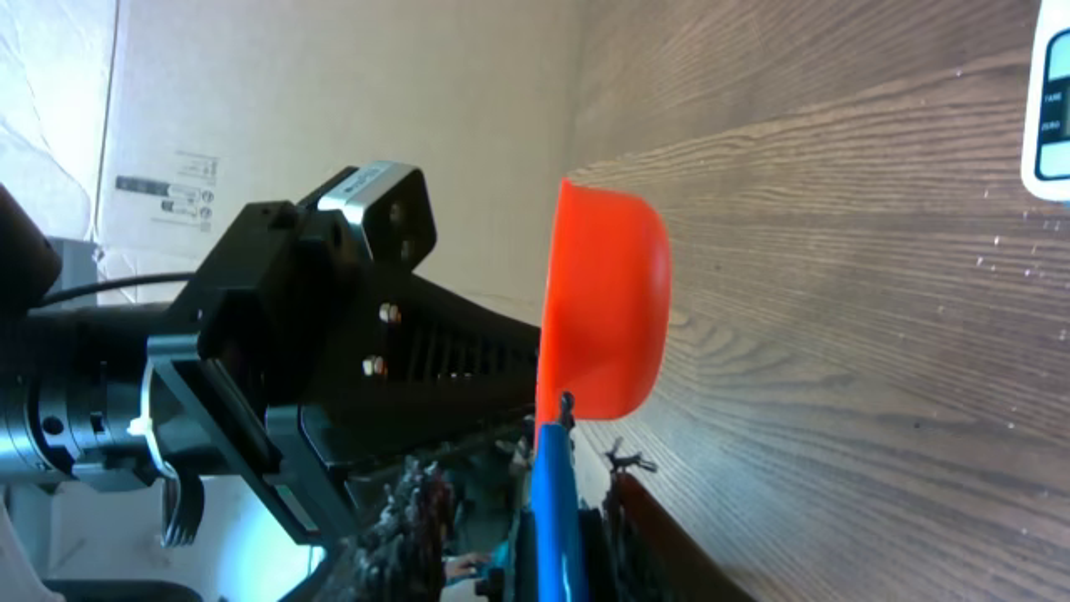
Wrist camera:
[request] Given the orange-red scoop and the scale, return the one closer to the camera.
[reply] The orange-red scoop is nearer.
[request] Before I go further, how long is the orange-red scoop? Measure in millimeters.
[reply] 59 mm, roughly.
[request] If you stretched a string from the orange-red scoop seen at (611, 258) straight to the scale seen at (1045, 147), how long would it be? Measure in millimeters.
[reply] 205 mm or so.
